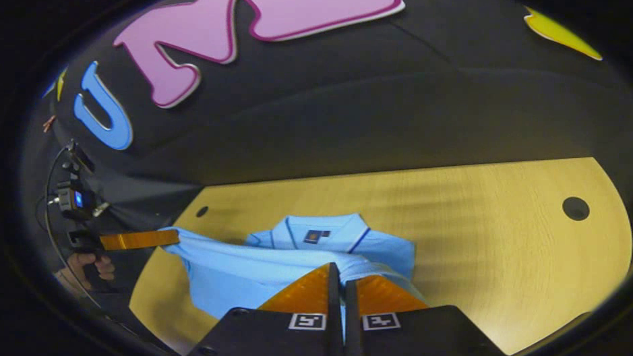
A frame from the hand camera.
<question>Depth reading at the spot at (493, 143)? (in cm) Roughly is fine.</question>
<answer>About 26 cm</answer>
<question>depth of the spot at (394, 188)
(in cm) Roughly is fine.</question>
<answer>About 39 cm</answer>
<question>How much farther into the scene does the spot at (424, 284) lie than the spot at (466, 313)? (in cm) Roughly is fine.</question>
<answer>About 6 cm</answer>
<question>How far is the spot at (509, 153) from me, looking through this camera? (in cm) Roughly is fine.</question>
<answer>About 27 cm</answer>
<question>How much deeper does the spot at (495, 178) sit in the image than the spot at (416, 104)? (in cm) Roughly is fine.</question>
<answer>About 5 cm</answer>
<question>Between the spot at (509, 153) and the spot at (466, 313), what's the distance? (in cm) Roughly is fine.</question>
<answer>About 31 cm</answer>
<question>how far apart the spot at (394, 188) and the spot at (495, 178)
(in cm) Roughly is fine.</question>
<answer>About 20 cm</answer>
